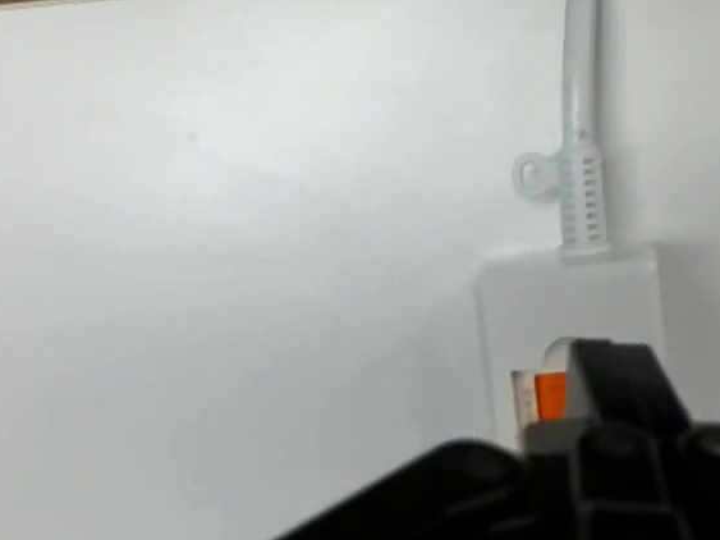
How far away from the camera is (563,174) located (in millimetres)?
248

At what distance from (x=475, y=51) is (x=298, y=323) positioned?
0.322 ft

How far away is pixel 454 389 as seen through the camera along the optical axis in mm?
286

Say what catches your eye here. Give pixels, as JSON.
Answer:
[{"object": "switch", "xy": [550, 396]}]

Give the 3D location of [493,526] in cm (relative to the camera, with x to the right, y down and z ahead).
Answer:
(1.7, 3.2, 11.5)

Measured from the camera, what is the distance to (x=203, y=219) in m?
0.297

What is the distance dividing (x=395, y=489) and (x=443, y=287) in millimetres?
171

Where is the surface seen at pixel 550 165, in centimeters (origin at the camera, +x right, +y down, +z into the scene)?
(5.2, -2.8, 25.4)

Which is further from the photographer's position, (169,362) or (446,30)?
(169,362)

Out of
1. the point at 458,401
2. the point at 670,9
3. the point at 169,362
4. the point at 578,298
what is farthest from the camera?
the point at 169,362

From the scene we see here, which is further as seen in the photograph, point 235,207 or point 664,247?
point 235,207

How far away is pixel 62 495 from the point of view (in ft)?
1.059

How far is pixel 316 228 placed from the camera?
0.289m

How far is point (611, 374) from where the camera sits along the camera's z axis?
150 millimetres

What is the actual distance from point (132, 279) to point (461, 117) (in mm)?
116

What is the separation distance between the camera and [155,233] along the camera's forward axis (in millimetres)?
301

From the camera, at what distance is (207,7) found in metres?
0.287

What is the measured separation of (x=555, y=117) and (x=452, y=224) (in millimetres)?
44
